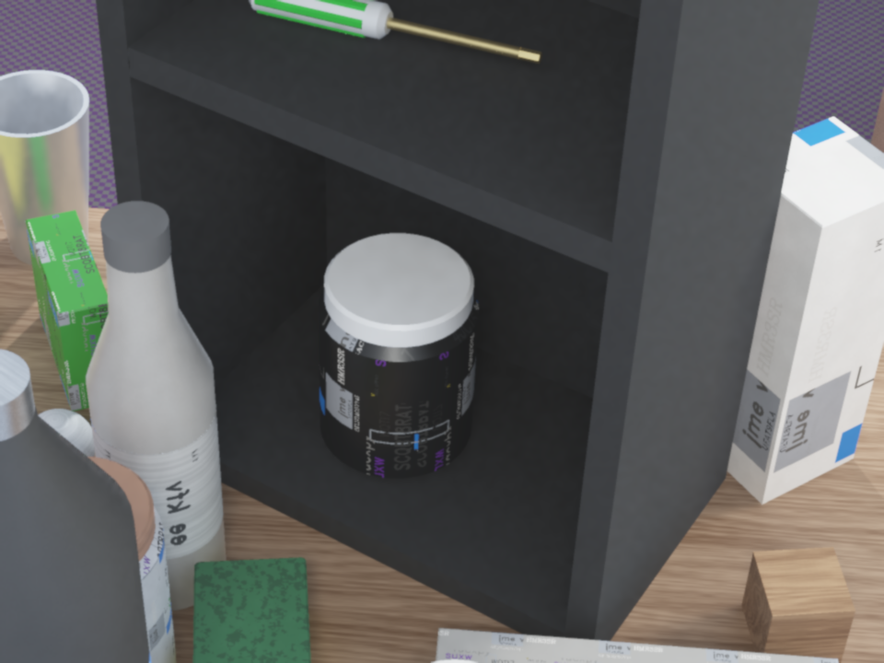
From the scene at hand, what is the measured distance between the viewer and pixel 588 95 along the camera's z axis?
2.737 feet

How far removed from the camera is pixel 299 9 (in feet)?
2.82

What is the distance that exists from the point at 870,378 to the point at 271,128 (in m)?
0.37

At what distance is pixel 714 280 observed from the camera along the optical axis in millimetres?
851

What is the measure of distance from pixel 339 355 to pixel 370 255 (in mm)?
57

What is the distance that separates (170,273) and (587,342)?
284 mm

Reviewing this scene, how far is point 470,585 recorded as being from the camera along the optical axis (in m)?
0.95

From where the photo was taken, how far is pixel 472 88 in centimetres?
83.5

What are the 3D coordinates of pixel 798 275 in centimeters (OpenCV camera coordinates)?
(17.7, -2.8, 91.5)

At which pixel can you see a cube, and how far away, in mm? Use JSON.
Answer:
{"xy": [797, 603], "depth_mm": 911}

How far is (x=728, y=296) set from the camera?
0.89 metres

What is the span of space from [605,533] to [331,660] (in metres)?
0.16

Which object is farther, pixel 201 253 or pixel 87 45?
pixel 87 45

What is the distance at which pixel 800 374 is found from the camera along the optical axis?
95.6cm

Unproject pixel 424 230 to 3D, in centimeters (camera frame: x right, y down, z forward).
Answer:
(-1.0, -5.7, 104.9)

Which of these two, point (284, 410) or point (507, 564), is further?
point (284, 410)

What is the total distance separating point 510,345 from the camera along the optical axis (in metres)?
1.06

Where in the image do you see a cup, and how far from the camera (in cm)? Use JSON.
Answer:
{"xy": [44, 157], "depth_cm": 108.3}
